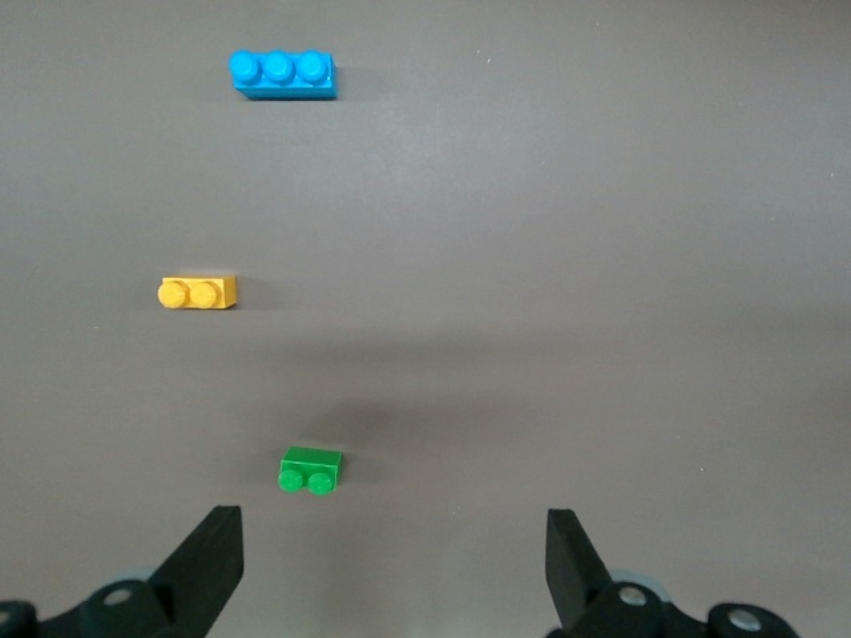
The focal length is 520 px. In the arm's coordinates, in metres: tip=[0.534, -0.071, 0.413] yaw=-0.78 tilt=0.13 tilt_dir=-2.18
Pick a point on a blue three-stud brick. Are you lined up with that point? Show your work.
Blue three-stud brick: at (281, 73)
Spot straight below the gripper: (412, 300)
Gap right in the image ≈ -0.116 m
Gap up in the image ≈ 0.225 m
Image right, in the arm's axes = (cos(yaw), sin(yaw)) = (cos(-0.78), sin(-0.78)) = (0.711, -0.703)
Image up, in the arm's axes = (-sin(yaw), cos(yaw)) = (0.703, 0.711)
Move = gap right × image right + gap up × image up = -0.116 × (0.711, -0.703) + 0.225 × (0.703, 0.711) = (0.076, 0.242) m
New position = tip + move = (0.534, -0.071) + (0.076, 0.242) = (0.610, 0.171) m
Length of the move = √(0.076² + 0.242²) = 0.254 m
Lined up (within 0.02 m)? 0.254 ≥ 0.02, so no
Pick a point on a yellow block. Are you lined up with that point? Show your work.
Yellow block: at (201, 294)
Spot straight below the gripper: (412, 300)
Gap right in the image ≈ -0.211 m
Gap up in the image ≈ 0.020 m
Image right, in the arm's axes = (cos(yaw), sin(yaw)) = (cos(-0.78), sin(-0.78)) = (0.711, -0.703)
Image up, in the arm's axes = (-sin(yaw), cos(yaw)) = (0.703, 0.711)
Move = gap right × image right + gap up × image up = -0.211 × (0.711, -0.703) + 0.020 × (0.703, 0.711) = (-0.136, 0.163) m
New position = tip + move = (0.534, -0.071) + (-0.136, 0.163) = (0.398, 0.092) m
Length of the move = √((-0.136)² + 0.163²) = 0.212 m
Lined up (within 0.02 m)? 0.212 ≥ 0.02, so no
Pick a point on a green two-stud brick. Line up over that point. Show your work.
Green two-stud brick: at (309, 468)
Spot straight below the gripper: (412, 300)
Gap right in the image ≈ -0.115 m
Gap up in the image ≈ -0.175 m
Image right, in the arm's axes = (cos(yaw), sin(yaw)) = (cos(-0.78), sin(-0.78)) = (0.711, -0.703)
Image up, in the arm's axes = (-sin(yaw), cos(yaw)) = (0.703, 0.711)
Move = gap right × image right + gap up × image up = -0.115 × (0.711, -0.703) + (-0.175) × (0.703, 0.711) = (-0.205, -0.044) m
New position = tip + move = (0.534, -0.071) + (-0.205, -0.044) = (0.329, -0.115) m
Length of the move = √((-0.205)² + (-0.044)²) = 0.210 m
Lined up already (within 0.02 m)? 0.210 ≥ 0.02, so no
